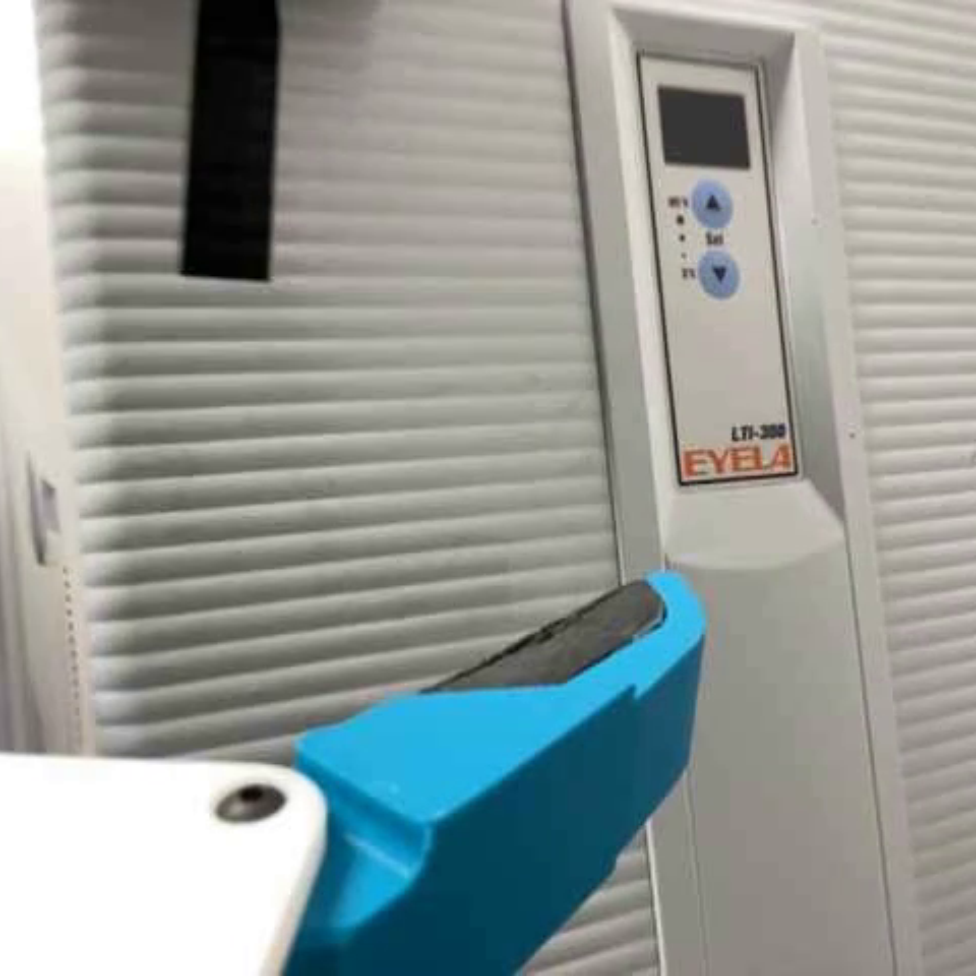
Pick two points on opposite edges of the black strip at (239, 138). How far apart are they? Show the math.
Physical size ≈ 1.4 cm
Endpoints: (188, 136), (275, 141)
Apparent size = √((275 - 188)² + (141 - 136)²) = 87 px
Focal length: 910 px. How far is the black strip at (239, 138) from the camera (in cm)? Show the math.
Depth = focal length · physical size / apparent size = 910 · 1.4 / 87 = 14.6 cm
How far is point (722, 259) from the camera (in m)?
0.18
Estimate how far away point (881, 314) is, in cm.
19.0
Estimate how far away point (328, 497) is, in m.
0.16
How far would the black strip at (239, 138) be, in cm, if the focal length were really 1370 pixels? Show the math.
Depth = focal length · physical size / apparent size = 1370 · 1.4 / 87 = 22.0 cm
